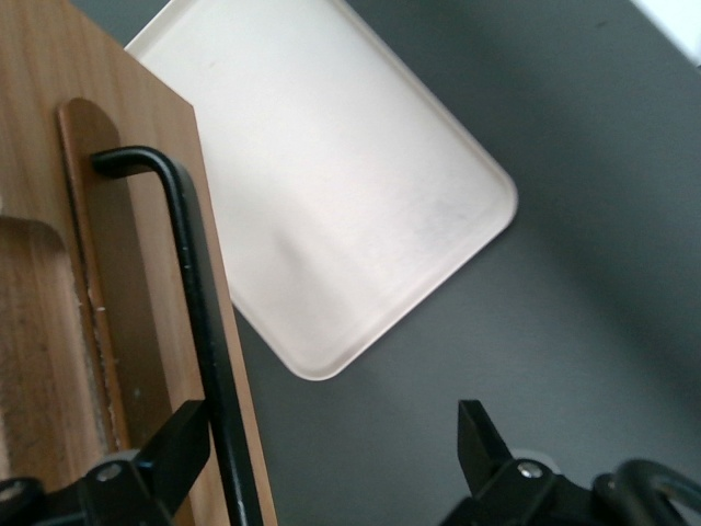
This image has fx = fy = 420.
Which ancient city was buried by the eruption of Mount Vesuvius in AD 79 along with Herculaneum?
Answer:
Pompeii
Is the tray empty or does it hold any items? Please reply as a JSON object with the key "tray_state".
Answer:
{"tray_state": "empty"}
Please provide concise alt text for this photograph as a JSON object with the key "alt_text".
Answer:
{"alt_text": "A cream rectangular tray on a grey surface beside a wooden object with a black handle, with black gripper parts at the lower edge."}
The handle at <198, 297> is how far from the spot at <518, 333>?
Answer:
0.331 m
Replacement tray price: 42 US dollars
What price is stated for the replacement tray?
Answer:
42 US dollars
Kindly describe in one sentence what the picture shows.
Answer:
The picture shows a pale tray with rounded corners lying on a dark grey surface, next to a wooden object fitted with a black handle, with parts of a black gripper visible along the bottom.
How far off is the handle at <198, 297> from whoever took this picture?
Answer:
0.145 m
